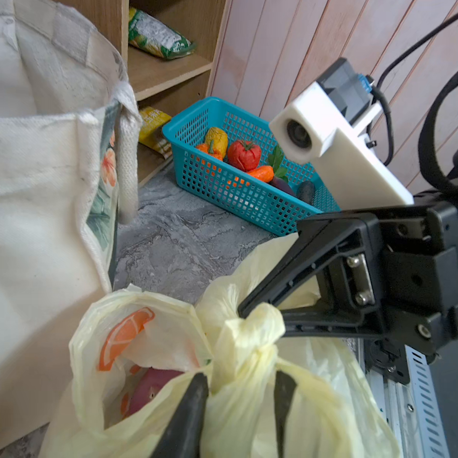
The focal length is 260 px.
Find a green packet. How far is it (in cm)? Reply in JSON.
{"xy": [153, 37], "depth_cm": 42.4}
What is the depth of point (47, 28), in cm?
24.4
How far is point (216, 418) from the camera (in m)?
0.085
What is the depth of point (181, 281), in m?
0.379
